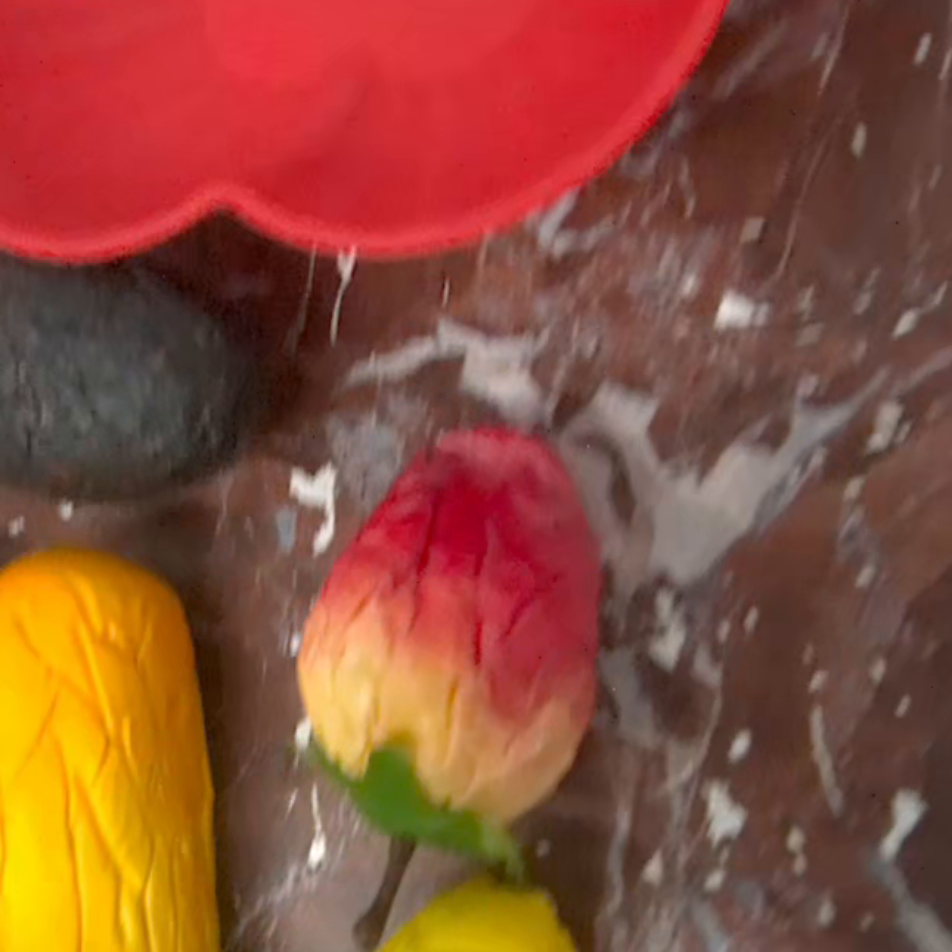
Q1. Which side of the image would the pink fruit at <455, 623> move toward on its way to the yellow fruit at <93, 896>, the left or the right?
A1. Left

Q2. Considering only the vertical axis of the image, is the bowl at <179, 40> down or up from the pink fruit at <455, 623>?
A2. Up

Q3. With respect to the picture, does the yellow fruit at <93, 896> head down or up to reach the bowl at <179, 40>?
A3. Up

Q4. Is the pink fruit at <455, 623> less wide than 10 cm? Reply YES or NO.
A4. YES

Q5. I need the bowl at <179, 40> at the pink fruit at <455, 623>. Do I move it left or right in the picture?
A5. Right

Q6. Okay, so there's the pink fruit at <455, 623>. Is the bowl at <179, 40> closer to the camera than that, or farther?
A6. Farther

